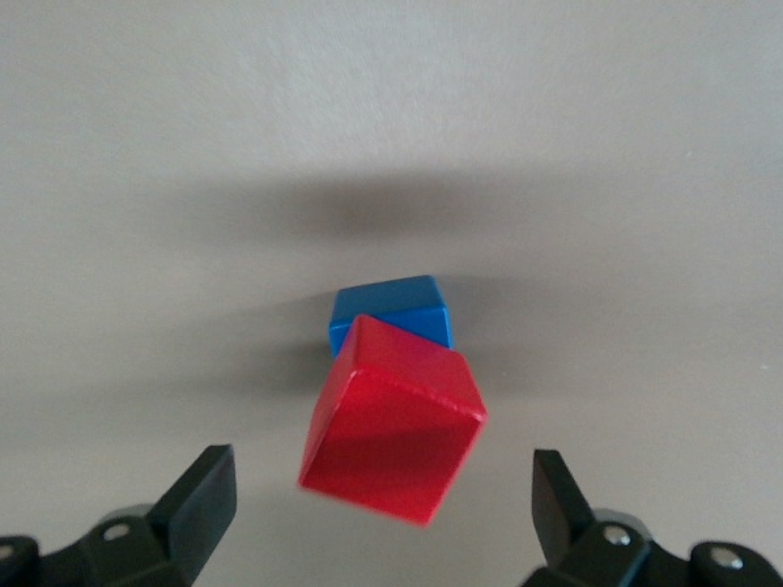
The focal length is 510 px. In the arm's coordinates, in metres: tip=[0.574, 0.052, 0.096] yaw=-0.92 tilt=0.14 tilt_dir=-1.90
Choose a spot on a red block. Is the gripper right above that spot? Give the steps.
Red block: at (391, 420)
Spot straight below the gripper: (388, 452)
Error right in the image ~ 0.001 m
Error up in the image ~ 0.012 m
Image right, in the arm's axes = (cos(yaw), sin(yaw)) = (cos(-0.92), sin(-0.92)) = (0.606, -0.796)
Image up, in the arm's axes = (-sin(yaw), cos(yaw)) = (0.796, 0.606)
Move = error right * image right + error up * image up = 0.001 * (0.606, -0.796) + 0.012 * (0.796, 0.606) = (0.010, 0.006) m
New position = tip + move = (0.574, 0.052) + (0.010, 0.006) = (0.584, 0.058) m
Length of the move = sqrt(0.010**2 + 0.006**2) = 0.012 m
Lined up (within 0.02 m)? 0.012 < 0.02, so yes
